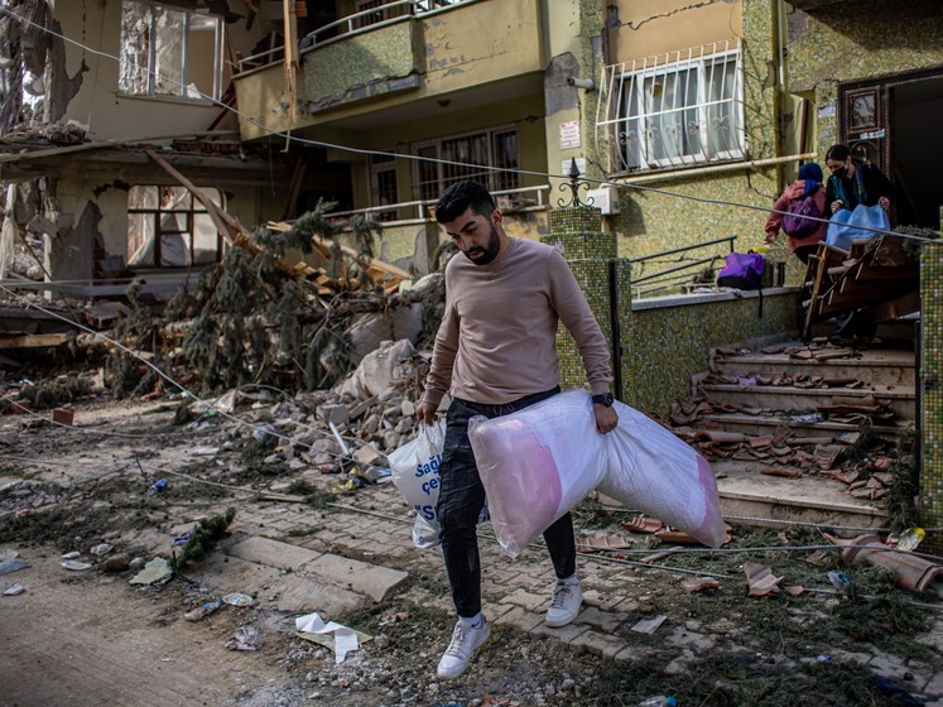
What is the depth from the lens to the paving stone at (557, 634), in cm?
395.9
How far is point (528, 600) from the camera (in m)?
4.398
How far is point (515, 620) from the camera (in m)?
4.160
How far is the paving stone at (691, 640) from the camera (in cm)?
378.7
